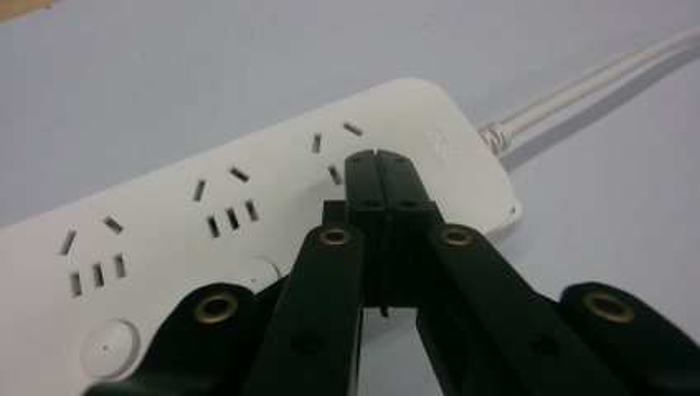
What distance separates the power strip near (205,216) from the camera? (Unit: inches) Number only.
4.5
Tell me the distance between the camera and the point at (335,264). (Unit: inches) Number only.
2.7
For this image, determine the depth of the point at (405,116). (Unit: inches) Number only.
5.1
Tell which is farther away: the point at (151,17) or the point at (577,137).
point at (151,17)
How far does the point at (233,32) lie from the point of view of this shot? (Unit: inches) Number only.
7.7
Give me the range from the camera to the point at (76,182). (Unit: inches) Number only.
6.1
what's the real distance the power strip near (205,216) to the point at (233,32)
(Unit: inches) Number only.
5.1
